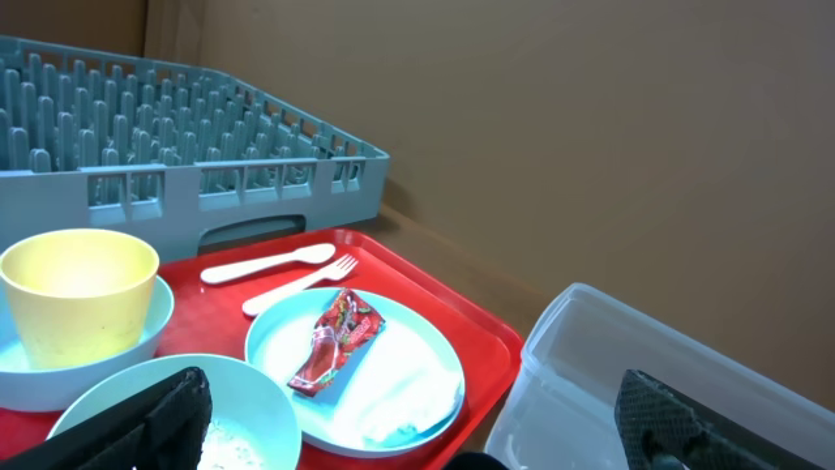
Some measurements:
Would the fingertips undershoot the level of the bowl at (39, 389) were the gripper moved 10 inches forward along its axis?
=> No.
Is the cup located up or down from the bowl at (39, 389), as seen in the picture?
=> up
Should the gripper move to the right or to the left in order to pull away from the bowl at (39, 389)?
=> right
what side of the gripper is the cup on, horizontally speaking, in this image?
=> left
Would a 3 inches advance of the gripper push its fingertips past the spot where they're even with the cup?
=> No.
